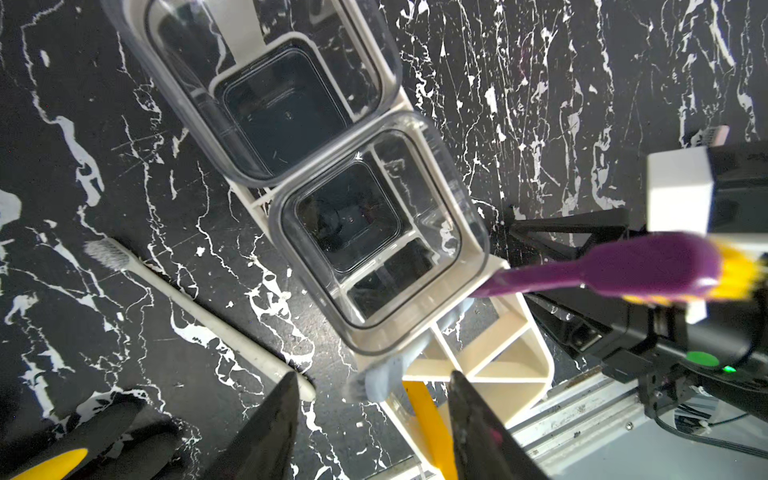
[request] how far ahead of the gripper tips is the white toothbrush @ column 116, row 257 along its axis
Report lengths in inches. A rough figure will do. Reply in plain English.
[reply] The approach-axis offset between the TCP and the white toothbrush @ column 116, row 257 is 3 inches.
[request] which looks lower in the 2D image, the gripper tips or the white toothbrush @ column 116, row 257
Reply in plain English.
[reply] In the 2D image, the gripper tips appear lower than the white toothbrush @ column 116, row 257.
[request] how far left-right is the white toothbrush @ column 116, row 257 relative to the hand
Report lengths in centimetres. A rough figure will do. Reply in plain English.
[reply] The left/right displacement of the white toothbrush @ column 116, row 257 relative to the tool tip is 16 centimetres to the left.
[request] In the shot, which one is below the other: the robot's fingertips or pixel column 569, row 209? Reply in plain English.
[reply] In the shot, the robot's fingertips are below pixel column 569, row 209.
